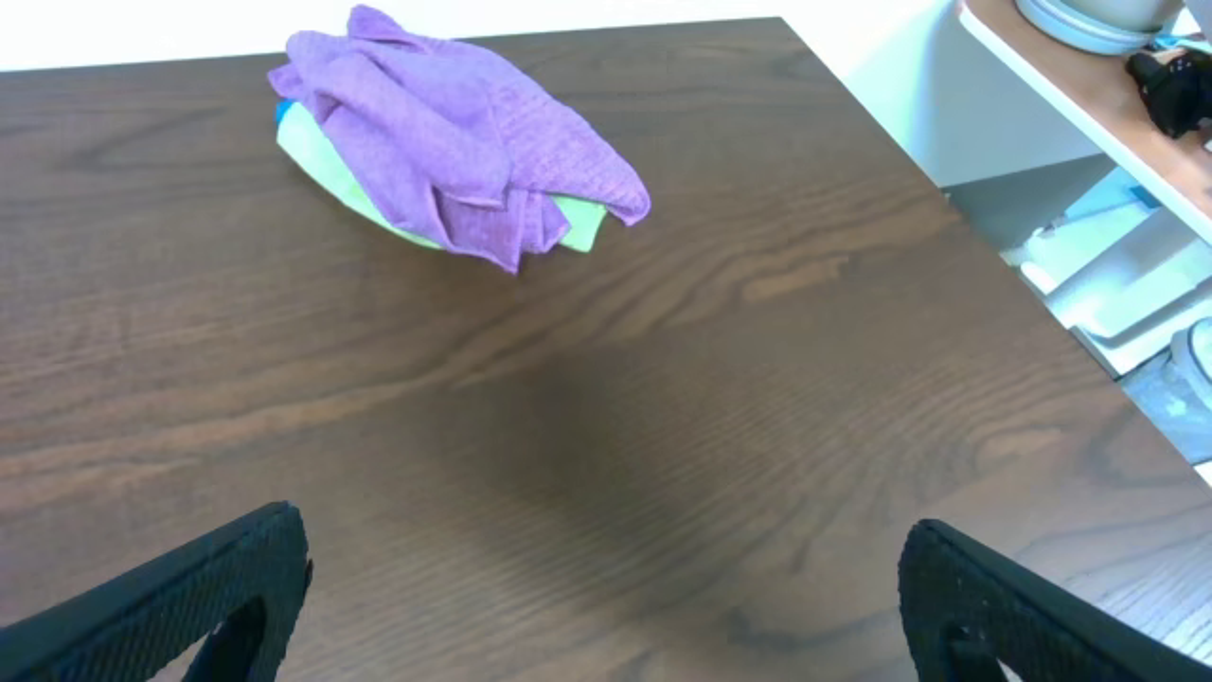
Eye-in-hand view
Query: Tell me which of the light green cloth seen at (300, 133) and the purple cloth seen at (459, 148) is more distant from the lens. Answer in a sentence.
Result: Of the light green cloth seen at (300, 133) and the purple cloth seen at (459, 148), the more remote from the camera is the light green cloth.
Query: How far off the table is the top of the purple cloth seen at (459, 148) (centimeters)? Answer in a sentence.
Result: Measured up from the table, the highest point of the purple cloth seen at (459, 148) is at 11.2 centimetres.
